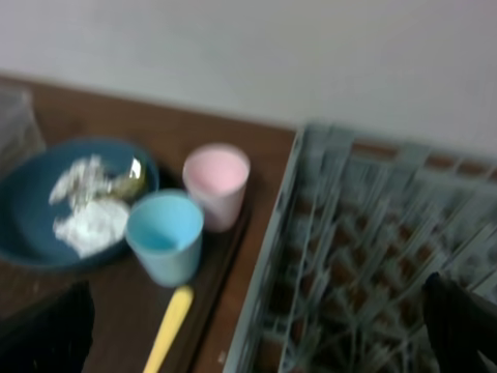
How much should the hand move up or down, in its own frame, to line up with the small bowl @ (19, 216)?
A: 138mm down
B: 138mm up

A

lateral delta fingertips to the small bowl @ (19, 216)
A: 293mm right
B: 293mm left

B

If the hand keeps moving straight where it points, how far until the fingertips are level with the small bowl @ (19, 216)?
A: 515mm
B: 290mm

B

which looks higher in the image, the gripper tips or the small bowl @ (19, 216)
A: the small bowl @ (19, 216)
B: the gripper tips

A

